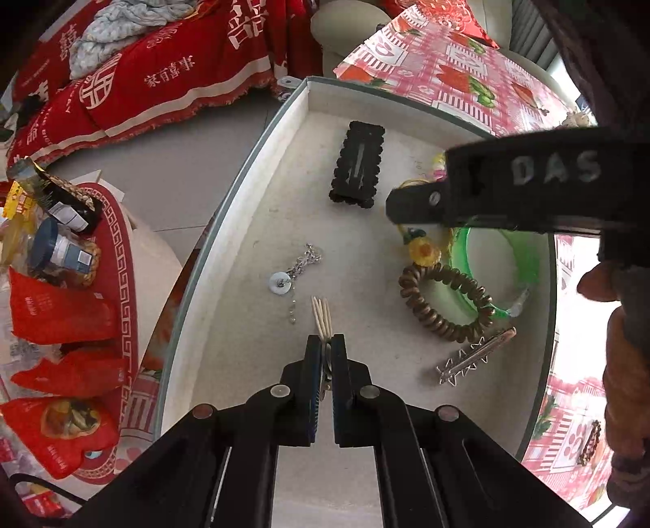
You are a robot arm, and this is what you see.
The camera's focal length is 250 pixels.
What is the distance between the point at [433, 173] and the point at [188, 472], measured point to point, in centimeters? 21 centimeters
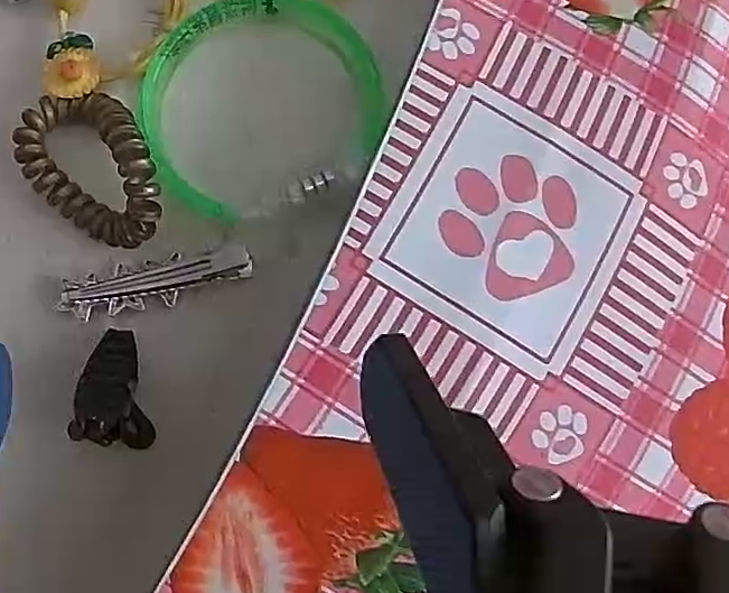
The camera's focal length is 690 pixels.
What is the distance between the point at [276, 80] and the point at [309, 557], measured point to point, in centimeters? 15 centimeters
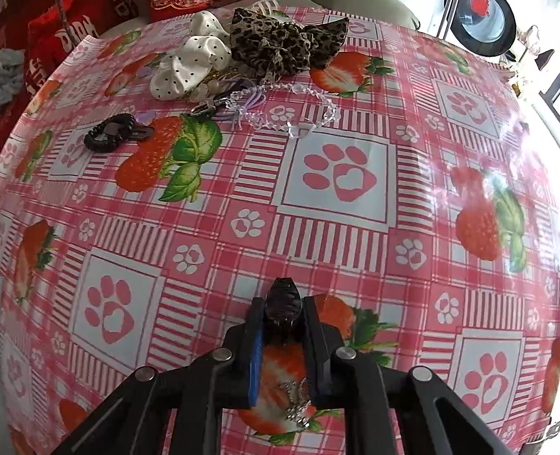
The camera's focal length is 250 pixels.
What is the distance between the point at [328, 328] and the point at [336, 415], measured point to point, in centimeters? 6 centimeters
